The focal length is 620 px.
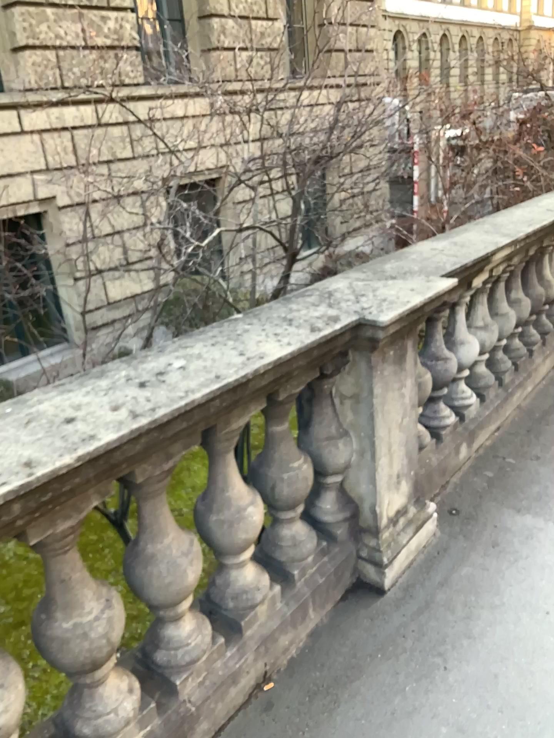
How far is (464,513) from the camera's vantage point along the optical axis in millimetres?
2617

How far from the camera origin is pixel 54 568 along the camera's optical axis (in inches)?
52.5

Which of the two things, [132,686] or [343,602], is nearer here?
[132,686]

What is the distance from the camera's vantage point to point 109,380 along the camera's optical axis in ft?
4.54

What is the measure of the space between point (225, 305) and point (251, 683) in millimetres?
1331

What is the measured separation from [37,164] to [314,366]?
1.42m

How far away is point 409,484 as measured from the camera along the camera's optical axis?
236cm

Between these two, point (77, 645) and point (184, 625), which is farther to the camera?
point (184, 625)

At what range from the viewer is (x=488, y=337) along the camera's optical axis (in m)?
3.16

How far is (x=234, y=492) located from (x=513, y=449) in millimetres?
1915

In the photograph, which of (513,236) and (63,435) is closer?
(63,435)

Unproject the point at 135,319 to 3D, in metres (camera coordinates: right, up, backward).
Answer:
(-0.51, 0.15, -2.26)

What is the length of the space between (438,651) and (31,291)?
1920mm

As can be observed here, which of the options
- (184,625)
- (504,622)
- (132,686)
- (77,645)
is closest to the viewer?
(77,645)

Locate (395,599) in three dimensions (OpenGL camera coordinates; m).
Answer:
(0.42, -0.84, -2.17)

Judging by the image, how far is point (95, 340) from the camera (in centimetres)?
234

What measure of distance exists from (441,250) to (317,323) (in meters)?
1.09

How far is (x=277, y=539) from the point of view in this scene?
1984 millimetres

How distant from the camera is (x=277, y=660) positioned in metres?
1.90

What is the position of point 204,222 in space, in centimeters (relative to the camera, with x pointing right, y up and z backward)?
(-25, 50, -221)

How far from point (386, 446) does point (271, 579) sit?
0.60m

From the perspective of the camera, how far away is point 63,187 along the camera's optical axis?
231cm

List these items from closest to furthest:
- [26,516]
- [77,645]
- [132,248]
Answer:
1. [26,516]
2. [77,645]
3. [132,248]
